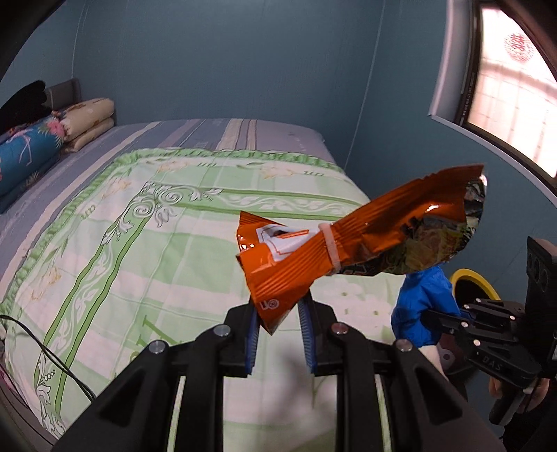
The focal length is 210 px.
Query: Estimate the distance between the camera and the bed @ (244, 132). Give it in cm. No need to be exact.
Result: 113
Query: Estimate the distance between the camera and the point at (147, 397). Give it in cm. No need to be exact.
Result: 4
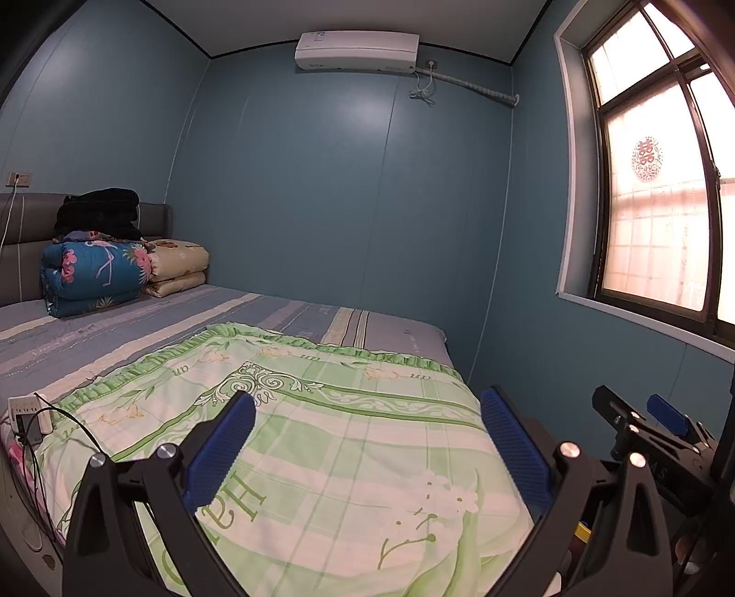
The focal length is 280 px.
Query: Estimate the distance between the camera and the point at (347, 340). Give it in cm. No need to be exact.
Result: 123
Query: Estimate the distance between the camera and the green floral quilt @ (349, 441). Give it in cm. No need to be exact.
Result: 53
